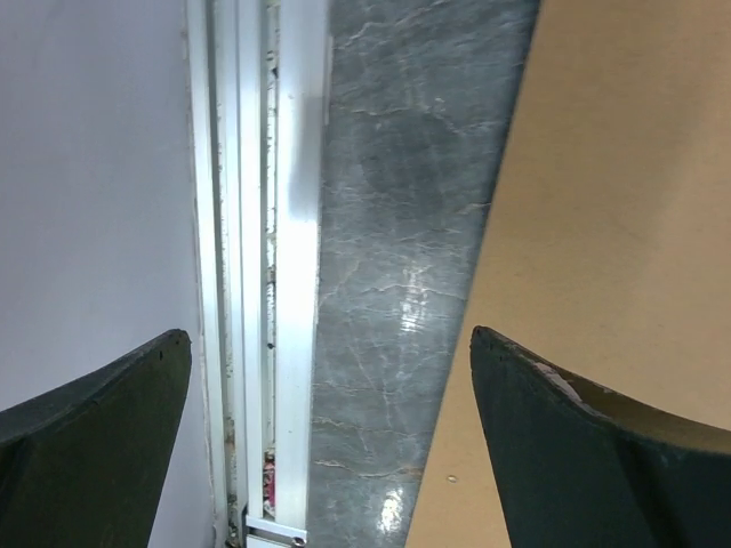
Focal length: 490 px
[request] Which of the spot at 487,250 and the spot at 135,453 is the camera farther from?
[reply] The spot at 487,250
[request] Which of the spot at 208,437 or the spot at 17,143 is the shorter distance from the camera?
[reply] The spot at 17,143
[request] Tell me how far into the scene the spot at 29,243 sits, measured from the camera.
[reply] 16.1 cm
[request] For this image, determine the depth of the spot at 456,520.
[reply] 24.6 cm
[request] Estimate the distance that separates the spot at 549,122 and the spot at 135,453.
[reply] 16.0 cm
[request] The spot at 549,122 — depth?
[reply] 17.2 cm
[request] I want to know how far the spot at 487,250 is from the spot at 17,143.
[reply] 16.7 cm
